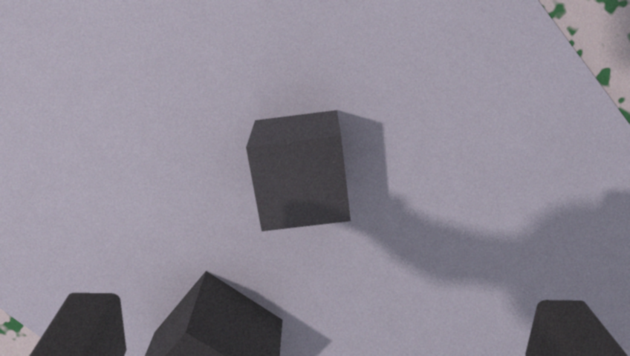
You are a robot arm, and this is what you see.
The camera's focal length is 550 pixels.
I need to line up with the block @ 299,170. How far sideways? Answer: 0.6 centimeters to the left
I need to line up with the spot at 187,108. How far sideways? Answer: 4.2 centimeters to the left
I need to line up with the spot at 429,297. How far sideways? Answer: 4.4 centimeters to the right
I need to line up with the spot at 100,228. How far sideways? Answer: 7.8 centimeters to the left
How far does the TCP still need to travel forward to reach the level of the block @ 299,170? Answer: ~6.5 centimeters
